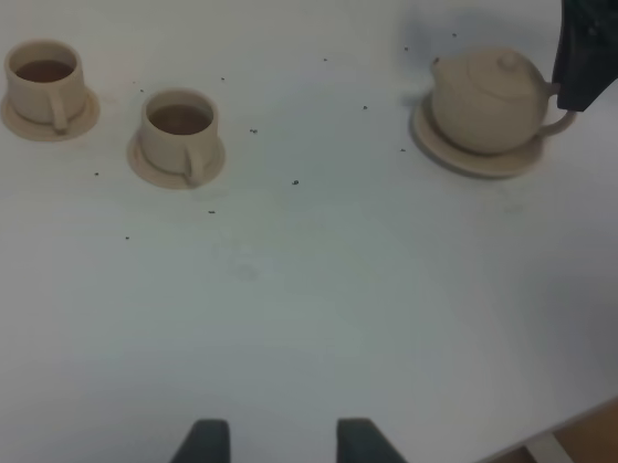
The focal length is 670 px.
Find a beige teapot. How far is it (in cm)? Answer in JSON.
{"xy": [491, 96], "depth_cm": 47.9}
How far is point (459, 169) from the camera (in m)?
0.520
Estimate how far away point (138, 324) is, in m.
0.399
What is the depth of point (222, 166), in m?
0.490
